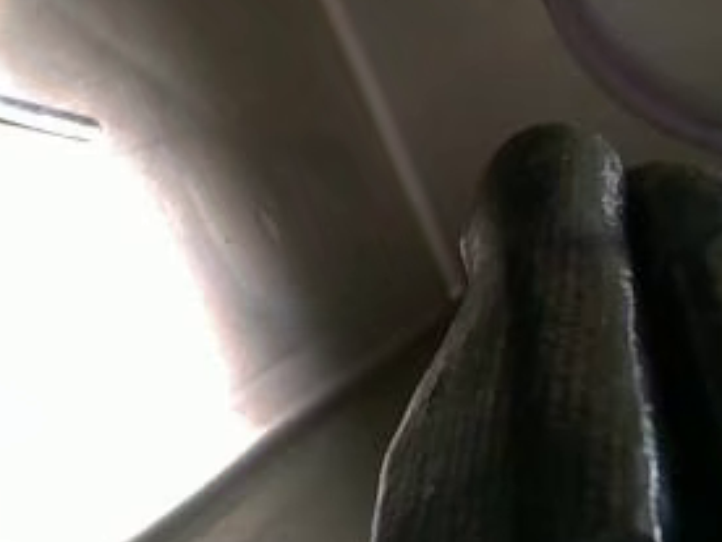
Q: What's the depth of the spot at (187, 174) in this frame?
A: About 44.1 centimeters
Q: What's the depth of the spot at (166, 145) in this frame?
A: About 43.8 centimeters
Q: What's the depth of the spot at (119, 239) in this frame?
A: About 40.9 centimeters
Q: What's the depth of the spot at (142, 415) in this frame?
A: About 39.6 centimeters
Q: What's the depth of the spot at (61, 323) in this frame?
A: About 38.2 centimeters
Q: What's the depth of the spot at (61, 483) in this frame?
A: About 36.7 centimeters
